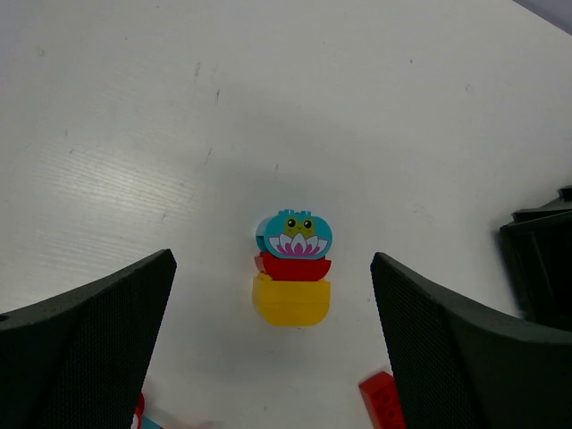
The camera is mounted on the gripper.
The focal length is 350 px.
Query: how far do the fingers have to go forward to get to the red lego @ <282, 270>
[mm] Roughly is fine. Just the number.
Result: 73
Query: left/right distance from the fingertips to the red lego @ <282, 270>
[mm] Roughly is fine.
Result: right 3
